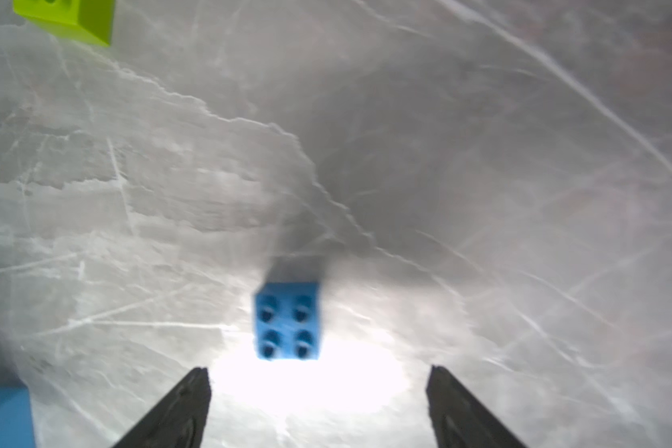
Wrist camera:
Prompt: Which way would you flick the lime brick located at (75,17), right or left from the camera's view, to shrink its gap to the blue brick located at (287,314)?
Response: Right

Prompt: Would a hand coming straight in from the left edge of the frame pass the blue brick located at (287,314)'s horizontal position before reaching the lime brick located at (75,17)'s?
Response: No

